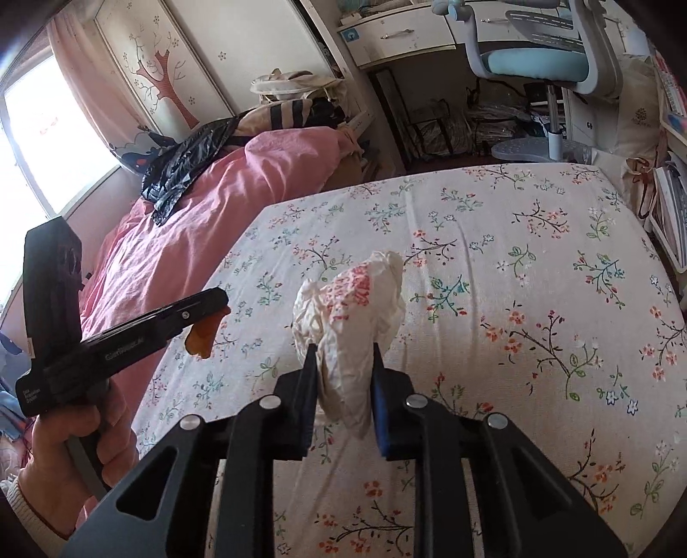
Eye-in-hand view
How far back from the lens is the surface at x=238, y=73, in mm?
Around 863 millimetres
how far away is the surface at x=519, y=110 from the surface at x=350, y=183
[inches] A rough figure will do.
Around 42 inches
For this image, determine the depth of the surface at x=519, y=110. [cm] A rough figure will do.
Around 87 centimetres
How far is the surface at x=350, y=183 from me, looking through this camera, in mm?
Around 666 millimetres
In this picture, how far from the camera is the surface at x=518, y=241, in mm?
Around 173 millimetres
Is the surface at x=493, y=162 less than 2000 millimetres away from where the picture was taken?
Yes
